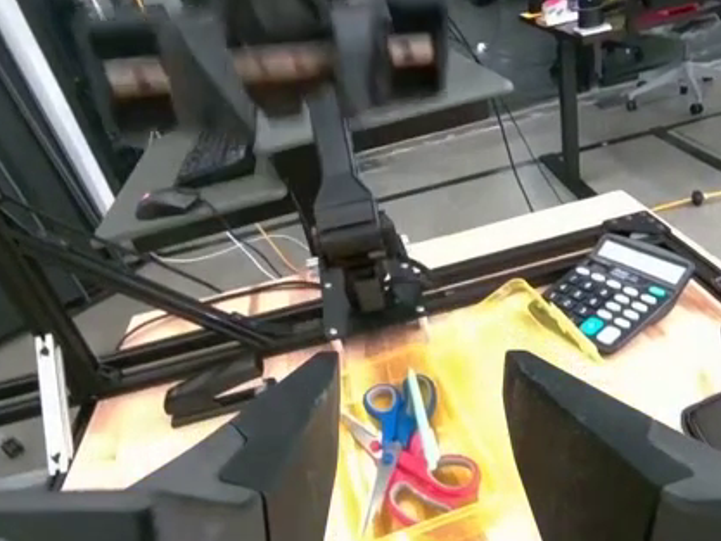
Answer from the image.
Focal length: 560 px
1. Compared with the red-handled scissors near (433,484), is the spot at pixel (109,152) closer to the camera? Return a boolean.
False
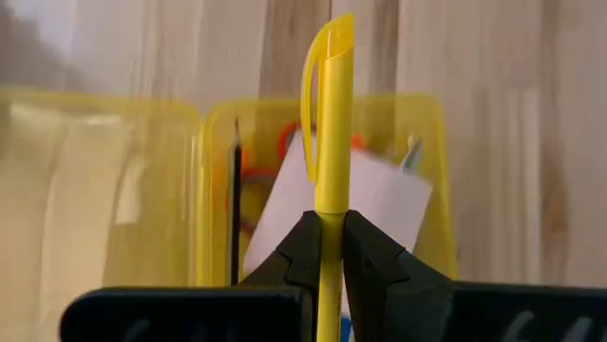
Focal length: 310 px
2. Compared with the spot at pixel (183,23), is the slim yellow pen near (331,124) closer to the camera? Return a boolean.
True
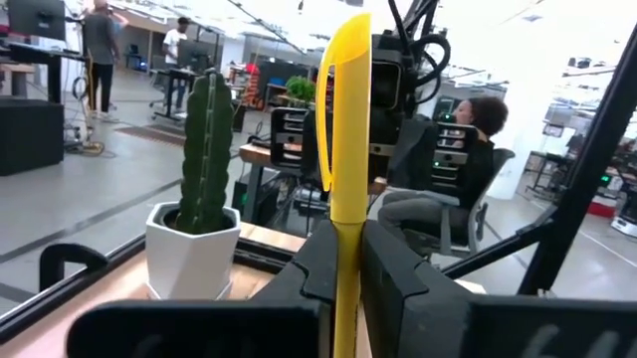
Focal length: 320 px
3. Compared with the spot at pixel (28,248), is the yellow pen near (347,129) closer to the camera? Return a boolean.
True
